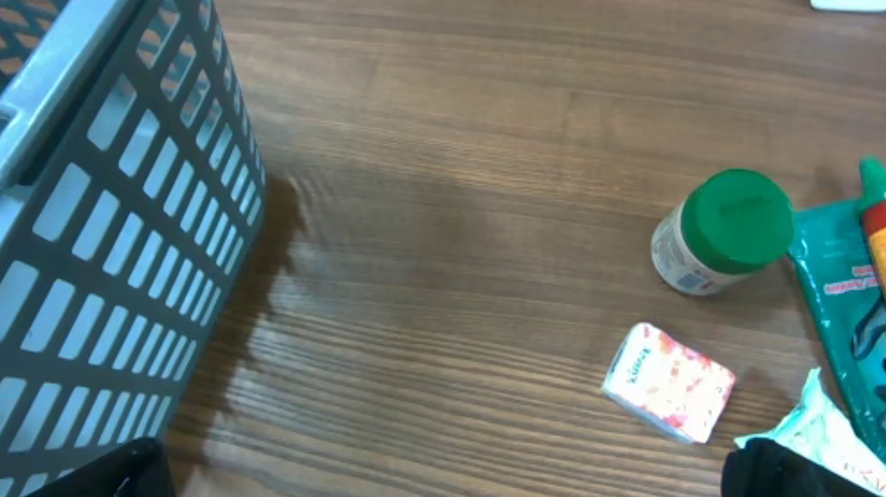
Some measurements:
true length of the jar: 99 millimetres
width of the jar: 63 millimetres
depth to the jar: 369 millimetres
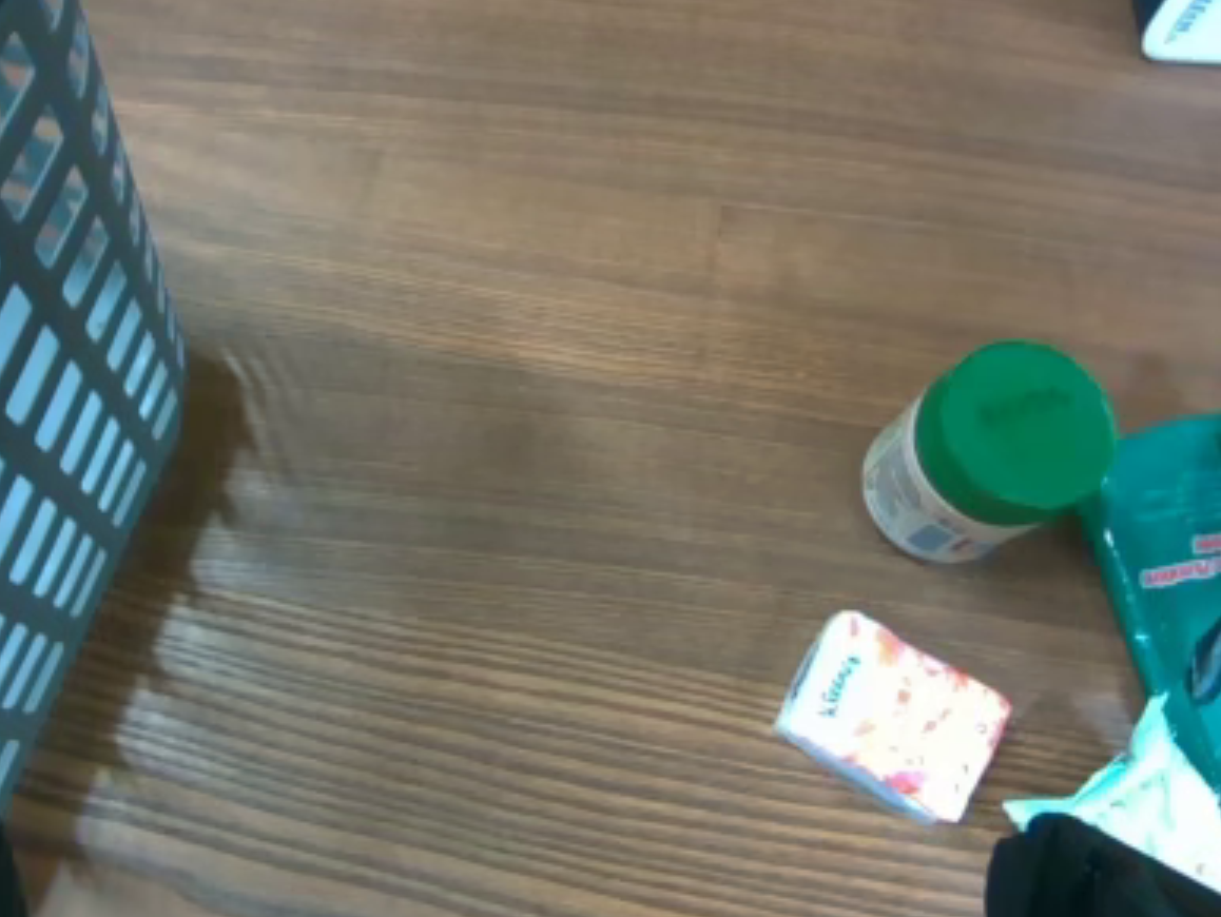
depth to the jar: 369 millimetres
